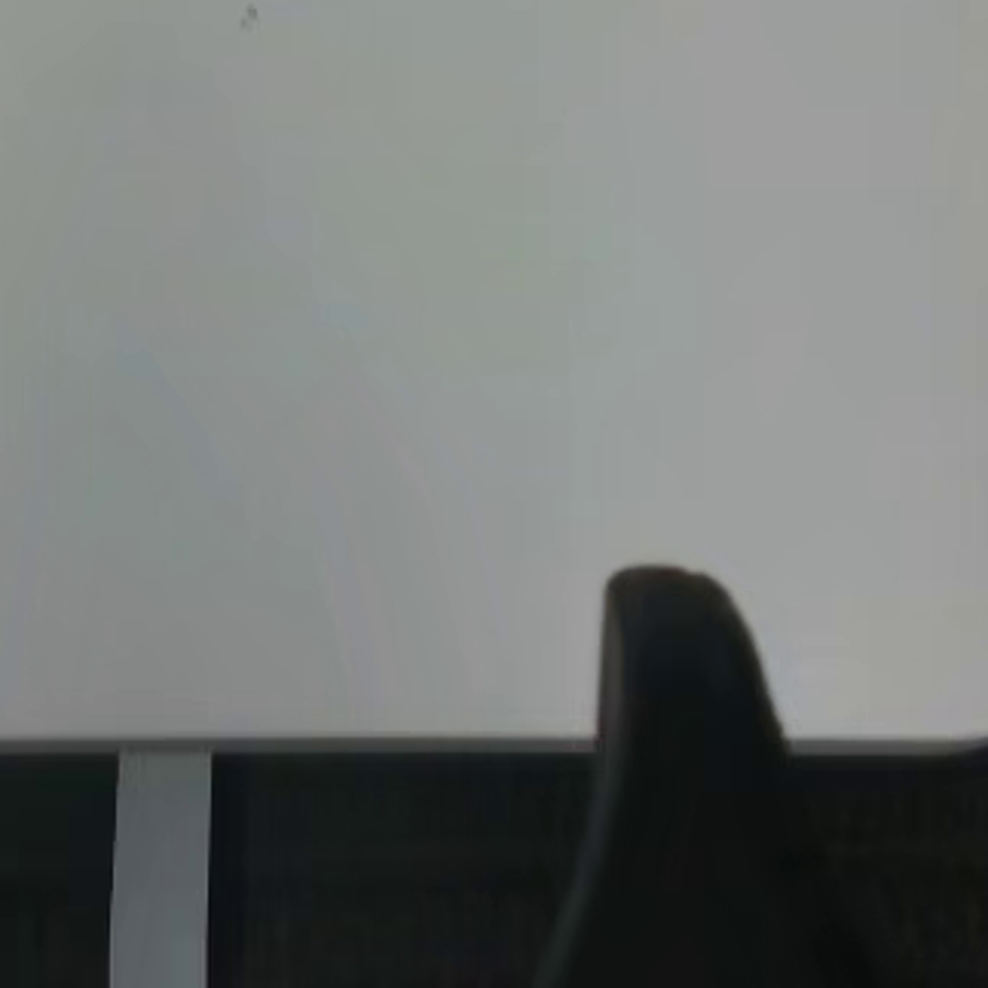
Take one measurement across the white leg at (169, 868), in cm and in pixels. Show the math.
Real span ≈ 6.4 cm
Edges: (115, 867), (210, 870)
Span in pixels = sqrt((210 - 115)^2 + (870 - 867)^2) = 95 px
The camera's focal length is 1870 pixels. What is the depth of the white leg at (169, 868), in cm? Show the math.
Distance = focal length * real span / span in pixels = 1870 * 6.4 / 95 = 126.0 cm
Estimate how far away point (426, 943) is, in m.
1.259
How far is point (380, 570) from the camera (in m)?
0.478
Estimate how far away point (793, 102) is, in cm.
53.4
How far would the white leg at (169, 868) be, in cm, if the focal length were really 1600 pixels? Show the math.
Distance = focal length * real span / span in pixels = 1600 * 6.4 / 95 = 107.8 cm
